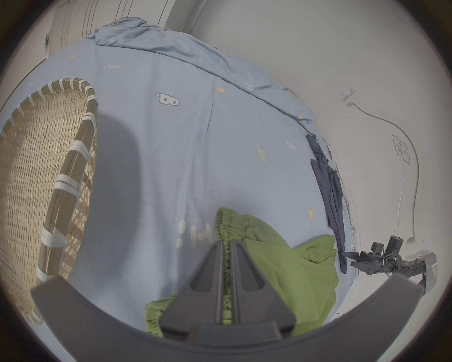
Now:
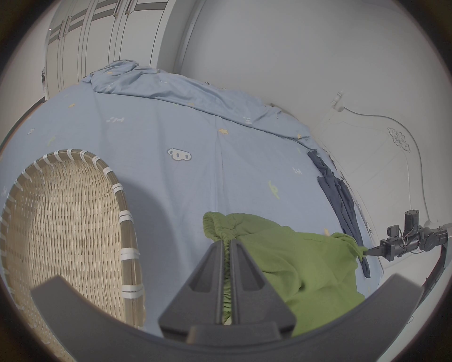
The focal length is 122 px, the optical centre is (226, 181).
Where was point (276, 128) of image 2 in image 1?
[277, 102]
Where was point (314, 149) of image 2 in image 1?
[314, 134]
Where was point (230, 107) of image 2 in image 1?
[232, 71]
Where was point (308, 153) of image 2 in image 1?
[307, 136]
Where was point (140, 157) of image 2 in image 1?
[127, 97]
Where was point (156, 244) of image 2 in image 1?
[120, 175]
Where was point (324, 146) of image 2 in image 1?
[325, 136]
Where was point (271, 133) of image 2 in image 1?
[272, 105]
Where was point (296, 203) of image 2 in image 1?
[283, 173]
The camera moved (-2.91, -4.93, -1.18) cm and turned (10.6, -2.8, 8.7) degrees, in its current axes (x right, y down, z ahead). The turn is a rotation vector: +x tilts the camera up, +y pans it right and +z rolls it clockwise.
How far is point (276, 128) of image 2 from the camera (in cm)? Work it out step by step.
Match in image 1: (277, 102)
Lens distortion: too large to triangulate
Depth ≈ 55.0 cm
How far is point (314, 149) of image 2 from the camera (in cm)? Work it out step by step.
Match in image 1: (314, 134)
Lens distortion: too large to triangulate
Depth ≈ 67.4 cm
